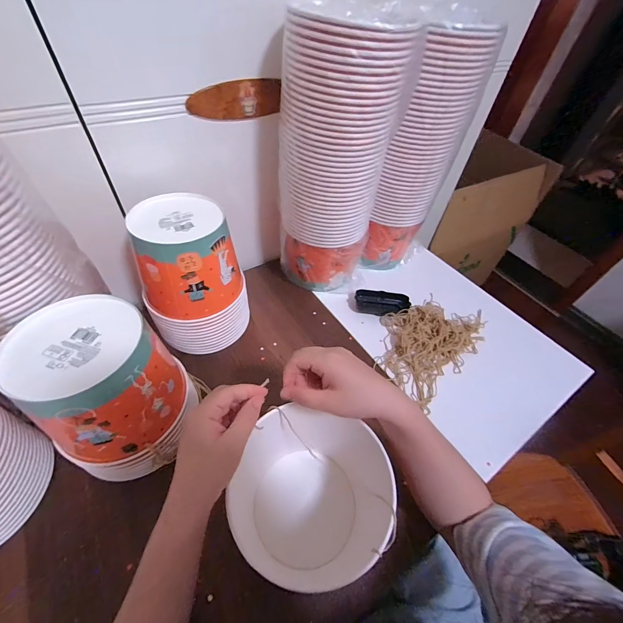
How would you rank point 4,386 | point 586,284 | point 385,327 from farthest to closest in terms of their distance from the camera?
point 586,284
point 385,327
point 4,386

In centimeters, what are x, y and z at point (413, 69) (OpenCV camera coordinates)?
(13.2, -31.4, 39.7)

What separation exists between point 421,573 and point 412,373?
300mm

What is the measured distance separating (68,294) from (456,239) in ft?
4.308

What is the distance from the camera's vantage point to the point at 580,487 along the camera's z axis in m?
0.743

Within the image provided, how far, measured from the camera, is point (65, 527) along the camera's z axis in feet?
1.200

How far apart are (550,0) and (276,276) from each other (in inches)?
70.62

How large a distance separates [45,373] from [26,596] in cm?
25.7

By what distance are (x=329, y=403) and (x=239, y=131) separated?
561mm

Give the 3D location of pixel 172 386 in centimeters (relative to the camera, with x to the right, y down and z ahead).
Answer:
(-17.1, 9.2, 37.6)

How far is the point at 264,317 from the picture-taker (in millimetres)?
598

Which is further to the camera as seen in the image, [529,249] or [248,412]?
[529,249]

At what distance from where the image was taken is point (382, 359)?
557 mm

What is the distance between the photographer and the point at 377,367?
54.7 cm

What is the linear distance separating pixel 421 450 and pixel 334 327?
1.034 ft

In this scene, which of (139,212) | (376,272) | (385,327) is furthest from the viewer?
(376,272)

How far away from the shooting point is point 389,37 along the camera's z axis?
1.092ft

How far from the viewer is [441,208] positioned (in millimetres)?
1008

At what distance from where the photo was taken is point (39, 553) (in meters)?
0.349

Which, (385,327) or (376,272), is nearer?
(385,327)

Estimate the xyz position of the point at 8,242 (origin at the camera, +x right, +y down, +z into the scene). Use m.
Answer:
(-0.291, -0.066, 0.293)

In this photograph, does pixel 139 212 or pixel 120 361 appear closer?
pixel 120 361

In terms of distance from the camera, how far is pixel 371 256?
683 millimetres
